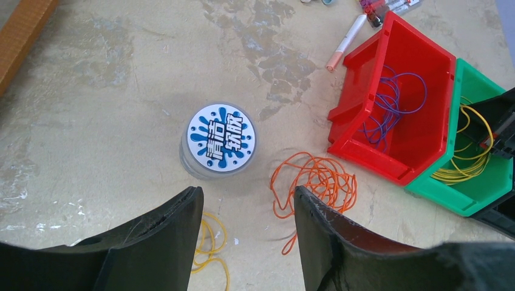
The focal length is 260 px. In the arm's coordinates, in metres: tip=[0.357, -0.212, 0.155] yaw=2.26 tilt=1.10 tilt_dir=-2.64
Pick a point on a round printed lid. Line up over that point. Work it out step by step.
Round printed lid: at (220, 130)
Where the gripper would land: (208, 200)
Offset right in the picture ~ -0.003 m
Offset up in the picture ~ 0.057 m
Picture right, in the arm's axes = (cos(yaw), sin(yaw)) = (cos(2.26), sin(2.26)) = (-0.636, 0.772)
Picture up, in the arm's axes = (-sin(yaw), cos(yaw)) = (-0.772, -0.636)
Move = offset right * picture right + offset up * picture up = -0.003 * (-0.636, 0.772) + 0.057 * (-0.772, -0.636) = (-0.042, -0.039) m
New position = tip + move = (0.357, -0.212) + (-0.042, -0.039) = (0.315, -0.251) m
Distance to move = sqrt((-0.042)**2 + (-0.039)**2) = 0.057 m
Lined up already (within 0.02 m)? 0.057 >= 0.02, so no
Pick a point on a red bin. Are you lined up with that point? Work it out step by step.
Red bin: at (399, 48)
Where the gripper would land: (208, 200)
Offset right in the picture ~ 0.232 m
Offset up in the picture ~ 0.199 m
Picture right, in the arm's axes = (cos(yaw), sin(yaw)) = (cos(2.26), sin(2.26)) = (-0.636, 0.772)
Picture up, in the arm's axes = (-sin(yaw), cos(yaw)) = (-0.772, -0.636)
Move = offset right * picture right + offset up * picture up = 0.232 * (-0.636, 0.772) + 0.199 * (-0.772, -0.636) = (-0.301, 0.053) m
New position = tip + move = (0.357, -0.212) + (-0.301, 0.053) = (0.056, -0.159) m
Distance to move = sqrt((-0.301)**2 + 0.053**2) = 0.306 m
Lined up (within 0.02 m)? 0.306 >= 0.02, so no
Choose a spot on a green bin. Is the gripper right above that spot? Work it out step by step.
Green bin: at (464, 197)
Where the gripper would land: (208, 200)
Offset right in the picture ~ 0.333 m
Offset up in the picture ~ 0.007 m
Picture right, in the arm's axes = (cos(yaw), sin(yaw)) = (cos(2.26), sin(2.26)) = (-0.636, 0.772)
Picture up, in the arm's axes = (-sin(yaw), cos(yaw)) = (-0.772, -0.636)
Move = offset right * picture right + offset up * picture up = 0.333 * (-0.636, 0.772) + 0.007 * (-0.772, -0.636) = (-0.217, 0.253) m
New position = tip + move = (0.357, -0.212) + (-0.217, 0.253) = (0.140, 0.041) m
Distance to move = sqrt((-0.217)**2 + 0.253**2) = 0.333 m
Lined up (within 0.02 m)? 0.333 >= 0.02, so no
